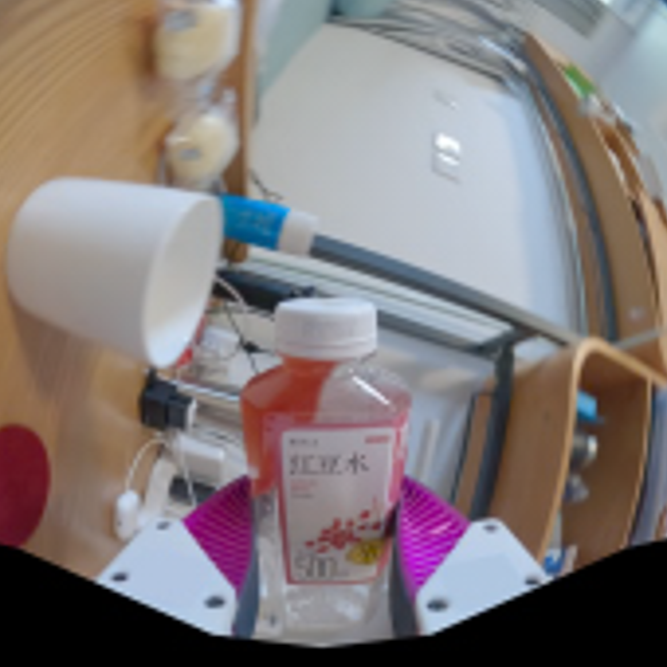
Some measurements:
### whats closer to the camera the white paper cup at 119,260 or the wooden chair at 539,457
The white paper cup

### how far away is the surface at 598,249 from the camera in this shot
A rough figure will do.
28 in

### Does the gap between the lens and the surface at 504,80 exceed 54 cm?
Yes

